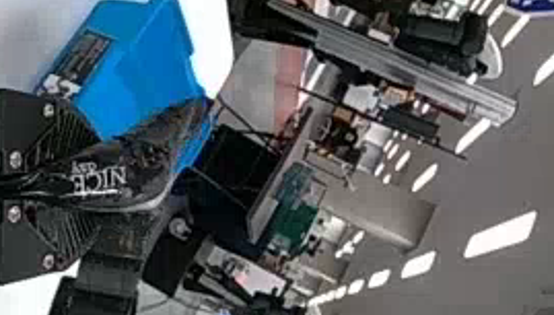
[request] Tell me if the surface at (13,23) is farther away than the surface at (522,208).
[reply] no
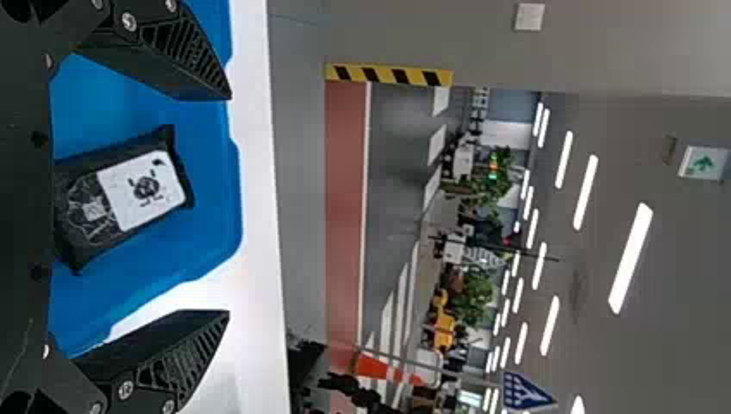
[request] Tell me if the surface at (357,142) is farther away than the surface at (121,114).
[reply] yes
